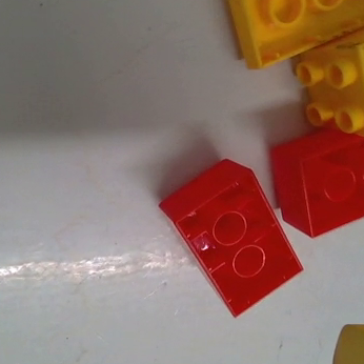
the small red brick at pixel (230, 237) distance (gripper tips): 6.5 centimetres
